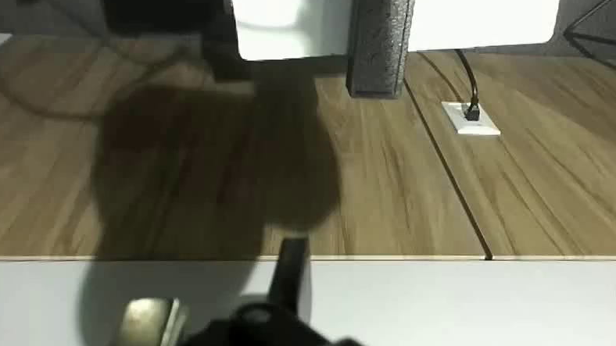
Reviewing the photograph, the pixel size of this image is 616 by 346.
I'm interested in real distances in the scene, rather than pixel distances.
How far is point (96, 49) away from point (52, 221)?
71.7 cm

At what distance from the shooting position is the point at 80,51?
140.0cm

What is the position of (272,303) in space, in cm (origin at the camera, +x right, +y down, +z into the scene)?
(-0.7, 2.8, 12.1)

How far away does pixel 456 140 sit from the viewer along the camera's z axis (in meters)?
1.01

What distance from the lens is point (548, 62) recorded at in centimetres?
136.1

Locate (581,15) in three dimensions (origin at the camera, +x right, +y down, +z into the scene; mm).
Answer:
(653, -379, 1331)

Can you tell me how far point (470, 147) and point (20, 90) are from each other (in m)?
0.89

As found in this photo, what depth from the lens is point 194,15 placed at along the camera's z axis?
4.748 ft

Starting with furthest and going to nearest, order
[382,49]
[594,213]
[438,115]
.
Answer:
1. [438,115]
2. [594,213]
3. [382,49]

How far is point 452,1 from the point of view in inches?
20.37

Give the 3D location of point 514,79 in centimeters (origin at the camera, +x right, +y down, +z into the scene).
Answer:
(46.5, -21.2, 126.0)

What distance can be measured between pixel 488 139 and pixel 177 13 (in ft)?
2.74

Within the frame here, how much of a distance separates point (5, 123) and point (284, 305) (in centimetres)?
109.4

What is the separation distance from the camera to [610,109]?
1.11 meters

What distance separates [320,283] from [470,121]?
0.54 metres

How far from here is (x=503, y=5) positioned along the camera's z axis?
0.52 m

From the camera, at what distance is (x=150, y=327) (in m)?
0.11

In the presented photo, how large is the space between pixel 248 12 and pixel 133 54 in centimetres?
94.4

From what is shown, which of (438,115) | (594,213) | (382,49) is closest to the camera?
(382,49)

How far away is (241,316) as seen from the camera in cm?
11.5

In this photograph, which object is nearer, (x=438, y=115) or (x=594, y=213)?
(x=594, y=213)
